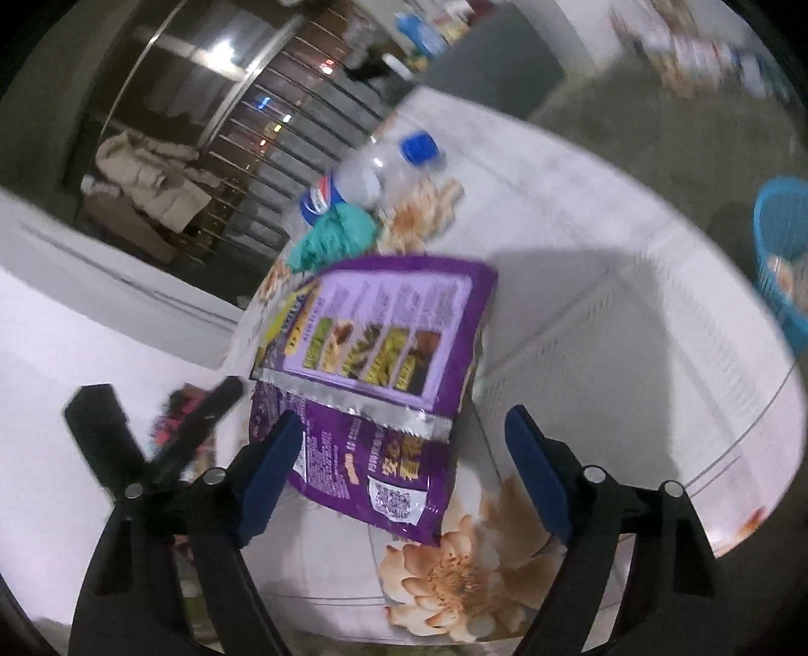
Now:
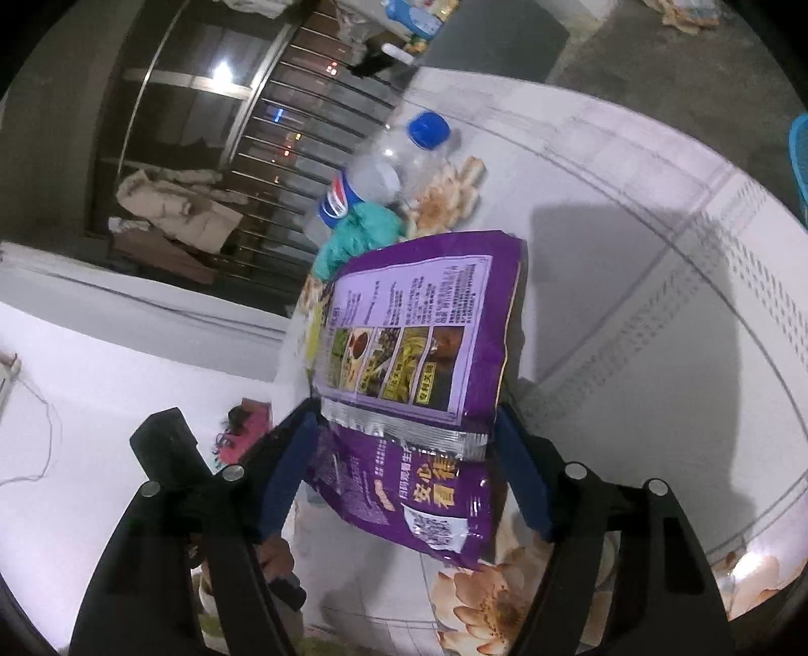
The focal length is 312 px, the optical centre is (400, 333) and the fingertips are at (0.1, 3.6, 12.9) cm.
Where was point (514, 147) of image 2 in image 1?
[492, 176]
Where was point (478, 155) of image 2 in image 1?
[458, 178]
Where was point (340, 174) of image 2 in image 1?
[326, 174]
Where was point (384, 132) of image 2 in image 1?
[373, 142]
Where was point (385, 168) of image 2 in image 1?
[369, 175]
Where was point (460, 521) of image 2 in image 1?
[420, 494]
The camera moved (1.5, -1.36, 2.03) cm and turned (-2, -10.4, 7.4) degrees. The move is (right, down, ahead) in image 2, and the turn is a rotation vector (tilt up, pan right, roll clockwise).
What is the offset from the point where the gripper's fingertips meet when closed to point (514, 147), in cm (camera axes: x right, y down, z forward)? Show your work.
Match in image 1: (492, 176)
Lens distortion: too large to triangulate
Depth by eye ~ 16.5 cm
Right of the camera ~ 7.3 cm
Down from the camera ~ -12.0 cm
Offset = (right, down, depth) - fingertips = (7.3, -12.0, 16.5) - (0.1, 3.6, 12.9) = (7.2, -15.6, 3.6) cm
If I closed now, would that point be between the fingertips? no
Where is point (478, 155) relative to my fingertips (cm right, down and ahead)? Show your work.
Match in image 1: (458, 178)
Lens distortion: too large to triangulate
Depth by eye ~ 19.7 cm
Right of the camera ~ 5.7 cm
Down from the camera ~ -13.1 cm
Offset = (right, down, depth) - fingertips = (5.7, -13.1, 19.7) - (0.1, 3.6, 12.9) = (5.6, -16.7, 6.8) cm
If I closed now, would that point be between the fingertips? no
